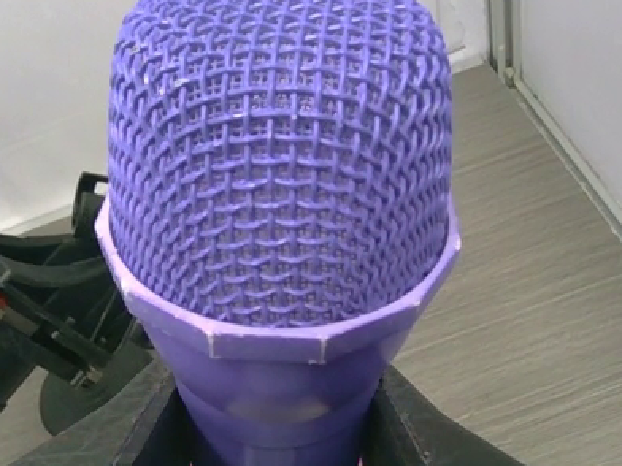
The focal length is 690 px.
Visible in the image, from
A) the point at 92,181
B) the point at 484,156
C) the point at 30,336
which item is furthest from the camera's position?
the point at 484,156

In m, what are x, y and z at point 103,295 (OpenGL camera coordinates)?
(-0.122, -0.037, -0.398)

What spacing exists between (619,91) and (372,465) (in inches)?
22.16

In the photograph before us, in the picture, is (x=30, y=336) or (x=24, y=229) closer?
(x=30, y=336)

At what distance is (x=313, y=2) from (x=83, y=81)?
2.302 ft

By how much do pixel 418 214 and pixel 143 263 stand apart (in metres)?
0.034

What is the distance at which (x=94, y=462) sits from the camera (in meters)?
0.085

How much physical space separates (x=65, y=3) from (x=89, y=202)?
34.3 centimetres

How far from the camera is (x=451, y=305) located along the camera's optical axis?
0.586m

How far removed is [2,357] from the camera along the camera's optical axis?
360 mm

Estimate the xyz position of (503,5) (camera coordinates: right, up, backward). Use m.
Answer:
(0.203, 0.239, -0.752)

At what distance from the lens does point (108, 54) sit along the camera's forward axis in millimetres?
714

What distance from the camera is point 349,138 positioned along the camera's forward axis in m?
0.077

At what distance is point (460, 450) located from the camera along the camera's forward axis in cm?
9.0

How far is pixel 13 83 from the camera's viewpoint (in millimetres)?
710

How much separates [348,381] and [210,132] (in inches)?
1.57

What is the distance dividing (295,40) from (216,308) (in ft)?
0.106

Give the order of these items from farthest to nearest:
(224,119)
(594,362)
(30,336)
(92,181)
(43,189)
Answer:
(43,189) > (594,362) > (92,181) > (30,336) > (224,119)

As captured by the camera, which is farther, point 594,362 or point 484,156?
point 484,156

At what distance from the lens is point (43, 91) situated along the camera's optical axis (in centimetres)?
72.2

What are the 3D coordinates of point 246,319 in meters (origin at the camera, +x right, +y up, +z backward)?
(-0.008, -0.011, -0.083)

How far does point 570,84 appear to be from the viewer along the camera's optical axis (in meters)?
0.677
